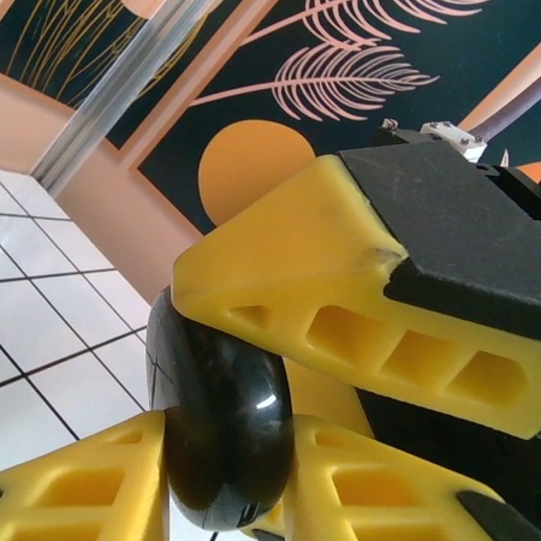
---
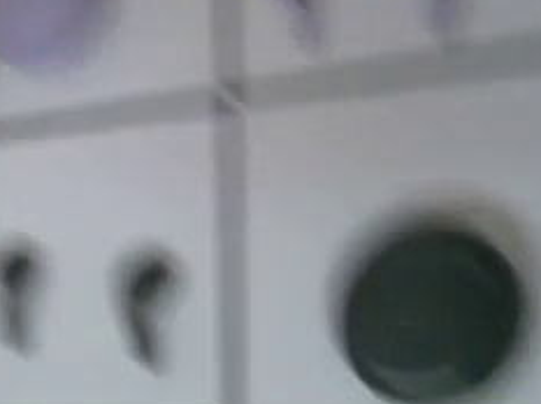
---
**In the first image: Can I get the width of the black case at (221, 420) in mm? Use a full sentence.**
The black case at (221, 420) is roughly 22 millimetres across.

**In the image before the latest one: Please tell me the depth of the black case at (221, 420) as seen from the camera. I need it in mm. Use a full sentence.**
The black case at (221, 420) lies at roughly 74 millimetres from the camera.

